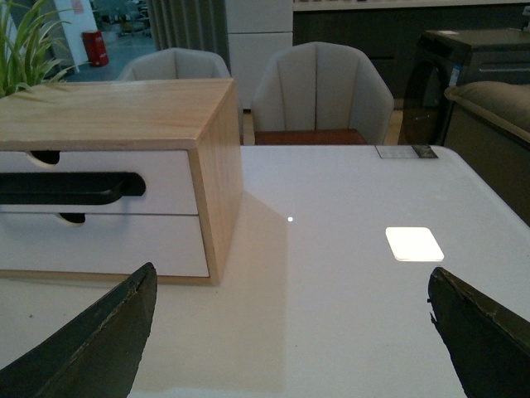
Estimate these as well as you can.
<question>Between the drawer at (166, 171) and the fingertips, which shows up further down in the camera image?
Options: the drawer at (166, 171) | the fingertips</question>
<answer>the fingertips</answer>
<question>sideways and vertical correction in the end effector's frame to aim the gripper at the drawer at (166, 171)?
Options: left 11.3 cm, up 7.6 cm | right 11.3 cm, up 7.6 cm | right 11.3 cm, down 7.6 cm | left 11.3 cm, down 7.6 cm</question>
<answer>left 11.3 cm, down 7.6 cm</answer>
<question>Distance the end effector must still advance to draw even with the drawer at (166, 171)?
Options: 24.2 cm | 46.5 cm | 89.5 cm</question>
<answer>24.2 cm</answer>
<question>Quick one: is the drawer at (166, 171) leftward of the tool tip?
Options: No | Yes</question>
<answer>Yes</answer>
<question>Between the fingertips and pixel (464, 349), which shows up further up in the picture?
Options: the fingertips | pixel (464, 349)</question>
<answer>the fingertips</answer>
